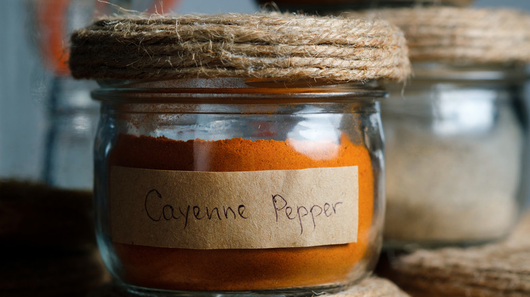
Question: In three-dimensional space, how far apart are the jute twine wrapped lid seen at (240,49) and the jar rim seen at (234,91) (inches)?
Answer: 0.6 in

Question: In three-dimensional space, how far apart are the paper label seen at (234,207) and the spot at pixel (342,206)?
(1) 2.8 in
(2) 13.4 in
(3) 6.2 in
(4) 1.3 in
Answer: 4

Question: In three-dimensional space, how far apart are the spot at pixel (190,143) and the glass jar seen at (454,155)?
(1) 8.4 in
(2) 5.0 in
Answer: 2

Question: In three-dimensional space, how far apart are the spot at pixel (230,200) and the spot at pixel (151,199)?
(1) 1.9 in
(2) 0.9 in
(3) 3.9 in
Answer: 2

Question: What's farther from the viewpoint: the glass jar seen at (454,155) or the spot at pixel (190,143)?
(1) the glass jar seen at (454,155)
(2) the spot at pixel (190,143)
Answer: 1

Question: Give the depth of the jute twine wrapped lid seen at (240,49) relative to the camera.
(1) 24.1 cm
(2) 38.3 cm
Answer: 1

